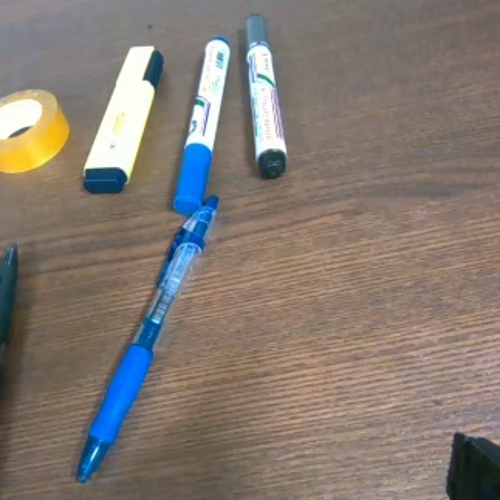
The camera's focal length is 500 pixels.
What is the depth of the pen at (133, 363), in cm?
22.7
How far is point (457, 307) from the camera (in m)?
0.209
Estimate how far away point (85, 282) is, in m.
0.248
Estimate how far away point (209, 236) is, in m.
0.250
